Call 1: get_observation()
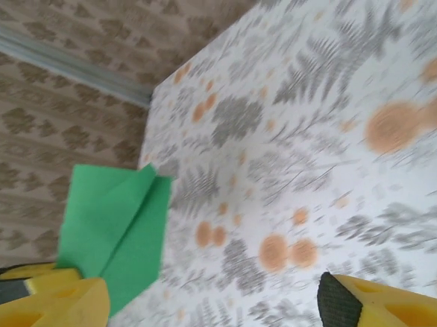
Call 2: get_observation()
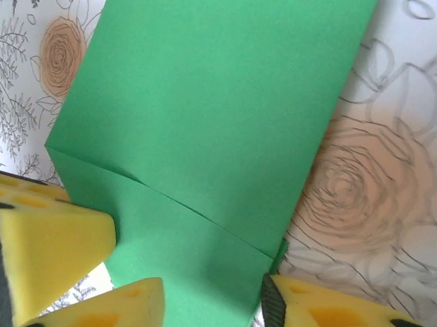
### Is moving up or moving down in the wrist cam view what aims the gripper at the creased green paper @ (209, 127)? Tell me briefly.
It's up.

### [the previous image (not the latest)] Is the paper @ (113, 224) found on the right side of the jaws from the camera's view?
no

